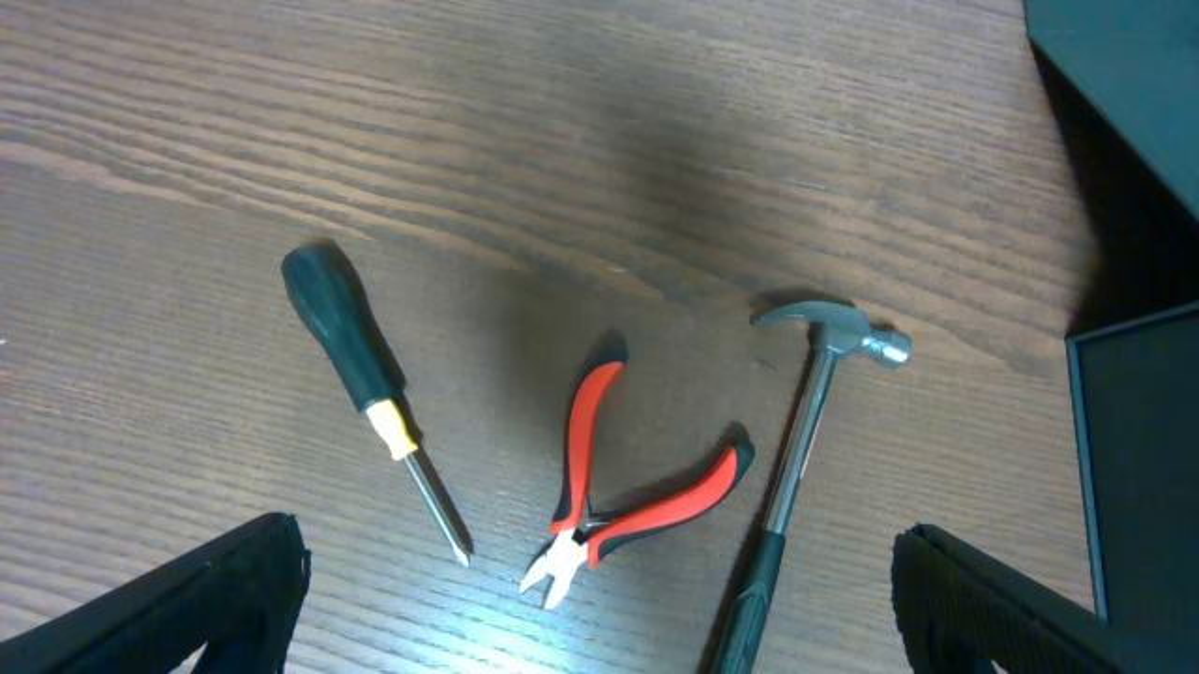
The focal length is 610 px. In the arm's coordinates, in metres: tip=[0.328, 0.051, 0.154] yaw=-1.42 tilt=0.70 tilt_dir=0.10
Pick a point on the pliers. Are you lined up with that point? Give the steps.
Pliers: at (585, 543)
Going straight down, the gripper lands at: (580, 512)
Gap right in the picture ≈ 0.003 m
Gap up in the picture ≈ -0.013 m
Picture right, in the arm's axes = (cos(yaw), sin(yaw)) = (cos(-1.42), sin(-1.42)) = (0.150, -0.989)
Picture up, in the arm's axes = (-sin(yaw), cos(yaw)) = (0.989, 0.150)
Move = gap right × picture right + gap up × picture up = 0.003 × (0.150, -0.989) + (-0.013) × (0.989, 0.150) = (-0.012, -0.005) m
New position = tip + move = (0.328, 0.051) + (-0.012, -0.005) = (0.316, 0.046) m
Distance to move = √((-0.012)² + (-0.005)²) = 0.013 m
Lined up (within 0.02 m)? 0.013 < 0.02, so yes
